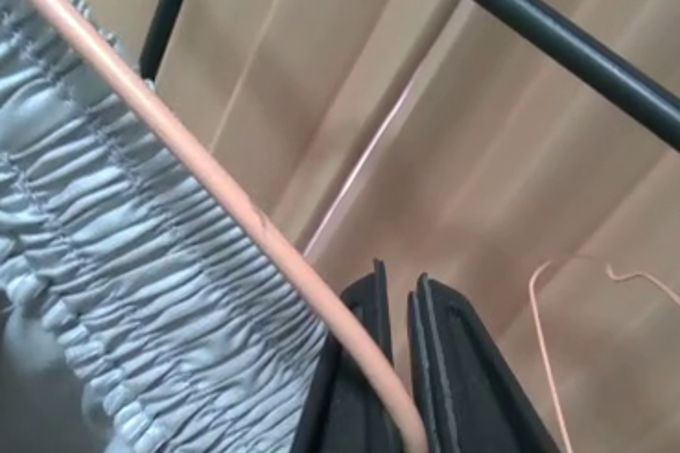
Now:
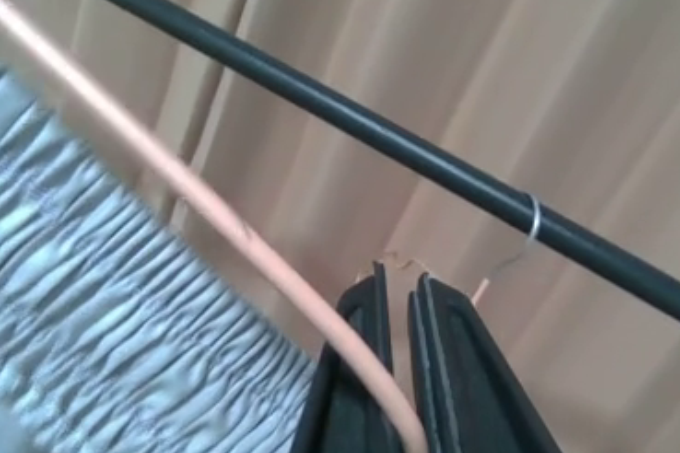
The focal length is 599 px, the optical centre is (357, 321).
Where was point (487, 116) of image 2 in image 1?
out of view
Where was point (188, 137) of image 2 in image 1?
[389, 91]
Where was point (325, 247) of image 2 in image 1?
[512, 236]
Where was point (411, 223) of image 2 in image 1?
[620, 228]
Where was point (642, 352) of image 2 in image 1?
out of view
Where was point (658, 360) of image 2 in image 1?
out of view
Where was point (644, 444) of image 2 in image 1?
out of view
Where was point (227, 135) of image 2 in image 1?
[433, 96]
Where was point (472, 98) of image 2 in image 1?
out of view
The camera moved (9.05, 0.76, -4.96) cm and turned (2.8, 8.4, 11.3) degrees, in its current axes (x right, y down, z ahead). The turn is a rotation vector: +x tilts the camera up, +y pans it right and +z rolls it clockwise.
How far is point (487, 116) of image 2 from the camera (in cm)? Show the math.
In image 1: out of view, so can't triangulate
Depth by eye ≈ 59.7 cm
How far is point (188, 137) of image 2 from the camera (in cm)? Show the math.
In image 1: (389, 91)
Lens distortion: small
Without the rotation = (389, 91) rotated by (-2.8, -8.4, -11.3) degrees = (259, 129)
Disparity in x = 259 − 188 = 71 px
Pixels from centre = 259 − 357 = -98 px
Depth = (focal length × move right − pixels from centre × move ahead) ÷ disparity = (599 × 9.05 − (-98) × (-4.96)) ÷ 71 = (5420.95 − 486.08) ÷ 71 = 4934.87 ÷ 71 = 69.5 cm
